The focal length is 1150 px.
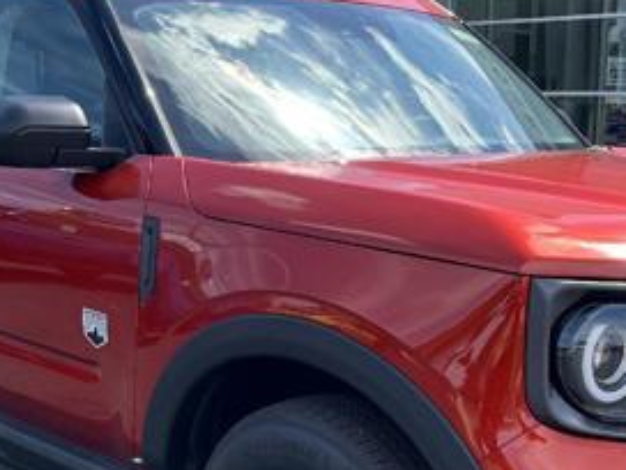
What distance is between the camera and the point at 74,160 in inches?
119

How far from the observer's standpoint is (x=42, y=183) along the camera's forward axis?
10.8ft

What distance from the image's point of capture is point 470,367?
219 centimetres

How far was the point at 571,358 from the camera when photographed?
2113 mm

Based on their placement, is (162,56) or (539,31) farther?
(539,31)

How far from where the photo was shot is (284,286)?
255cm

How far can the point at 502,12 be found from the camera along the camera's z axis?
2107 cm

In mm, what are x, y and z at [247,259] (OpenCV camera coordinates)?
(-148, 57, 2653)

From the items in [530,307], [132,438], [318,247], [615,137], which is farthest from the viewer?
[615,137]

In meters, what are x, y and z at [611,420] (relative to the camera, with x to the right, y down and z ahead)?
(0.56, 0.35, 2.11)

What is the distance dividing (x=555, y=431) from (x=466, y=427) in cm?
18

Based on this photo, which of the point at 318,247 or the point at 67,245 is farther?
the point at 67,245

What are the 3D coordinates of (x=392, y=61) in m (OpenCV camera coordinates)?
(0.25, -0.53, 3.60)

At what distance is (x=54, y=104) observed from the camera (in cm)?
293

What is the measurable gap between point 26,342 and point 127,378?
1.72ft

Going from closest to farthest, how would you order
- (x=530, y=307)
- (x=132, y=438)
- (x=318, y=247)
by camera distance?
(x=530, y=307)
(x=318, y=247)
(x=132, y=438)

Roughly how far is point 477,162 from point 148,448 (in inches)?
45.1

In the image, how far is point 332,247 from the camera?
247 cm

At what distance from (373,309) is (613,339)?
498 mm

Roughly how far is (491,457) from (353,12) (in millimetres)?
1982

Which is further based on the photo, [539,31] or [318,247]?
[539,31]

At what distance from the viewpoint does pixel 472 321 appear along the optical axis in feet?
7.19

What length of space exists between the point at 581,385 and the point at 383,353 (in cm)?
42
